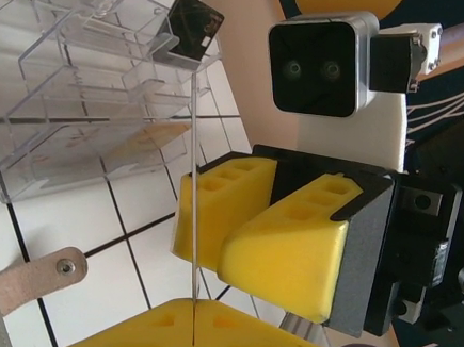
[request] Is the spot at 451,113 in excess of 0.5 m from the lens? Return JSON.
[reply] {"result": true}
[request] Is distance camera to the spot at 141,89 smaller than 0.22 m? Return JSON.
[reply] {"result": false}
[request] How far is the dark card near 195,26 from me, looking through this camera? Measure in m. Return JSON.
[reply] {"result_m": 0.337}
[request] The dark card near 195,26 is how far from the spot at 219,31? Measure in m. Return JSON.
[reply] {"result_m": 0.447}
[request] The spot at 201,110 and the spot at 217,232: which one is nearer to the camera? Return JSON.
[reply] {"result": "spot at 217,232"}
[request] Estimate the camera's range to the spot at 448,215. Measure in m. Return JSON.
[reply] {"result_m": 0.178}
[request] Depth of the spot at 219,31 from the viewer? Measure in m. Return JSON.
[reply] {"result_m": 0.762}
